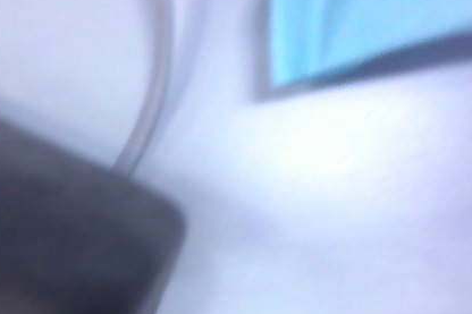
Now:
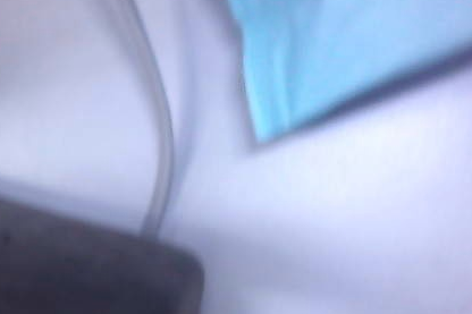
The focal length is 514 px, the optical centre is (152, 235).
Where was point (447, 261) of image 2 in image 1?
[436, 258]
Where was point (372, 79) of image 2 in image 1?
[423, 39]
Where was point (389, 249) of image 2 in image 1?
[379, 236]
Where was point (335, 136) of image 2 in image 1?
[350, 100]
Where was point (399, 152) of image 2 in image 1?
[415, 132]
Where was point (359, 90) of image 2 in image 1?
[405, 48]
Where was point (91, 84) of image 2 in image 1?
out of view
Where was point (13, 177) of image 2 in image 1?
out of view
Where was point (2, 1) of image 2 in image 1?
out of view
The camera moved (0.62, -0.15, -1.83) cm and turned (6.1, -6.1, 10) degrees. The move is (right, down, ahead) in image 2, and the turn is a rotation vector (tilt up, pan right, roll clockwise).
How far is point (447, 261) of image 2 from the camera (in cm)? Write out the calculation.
In image 1: (436, 258)
Lens distortion: small
Corrected for the turn = (436, 258) rotated by (-6.1, 6.1, -10) degrees = (518, 258)
Parallax in x = 518 − 447 = 71 px
Pixels from centre = 518 − 152 = 366 px
Depth = (focal length × move right − pixels from centre × move ahead) ÷ parallax = (514 × 0.62 − 366 × (-1.83)) ÷ 71 = (318.68 − (-669.78)) ÷ 71 = 988.46 ÷ 71 = 13.9 cm
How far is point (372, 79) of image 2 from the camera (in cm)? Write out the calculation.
In image 1: (423, 39)
Lens distortion: small
Corrected for the turn = (423, 39) rotated by (-6.1, 6.1, -10) degrees = (449, 41)
Parallax in x = 449 − 372 = 77 px
Pixels from centre = 449 − 152 = 297 px
Depth = (focal length × move right − pixels from centre × move ahead) ÷ parallax = (514 × 0.62 − 297 × (-1.83)) ÷ 77 = (318.68 − (-543.51)) ÷ 77 = 862.19 ÷ 77 = 11.2 cm
